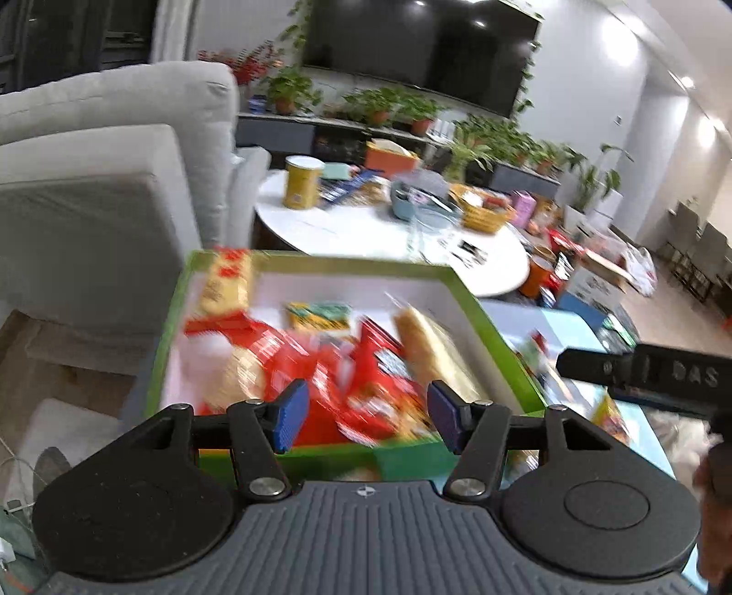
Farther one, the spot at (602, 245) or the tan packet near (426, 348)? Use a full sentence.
Comparing the tan packet near (426, 348) and the spot at (602, 245), the more distant object is the spot at (602, 245).
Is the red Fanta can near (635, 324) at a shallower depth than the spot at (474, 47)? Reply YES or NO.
The camera can't see the red Fanta can from here.
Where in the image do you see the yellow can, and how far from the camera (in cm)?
(302, 183), 73.8 cm
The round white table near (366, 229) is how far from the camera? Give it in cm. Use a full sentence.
The distance between the lens and the round white table near (366, 229) is 76.5 cm.
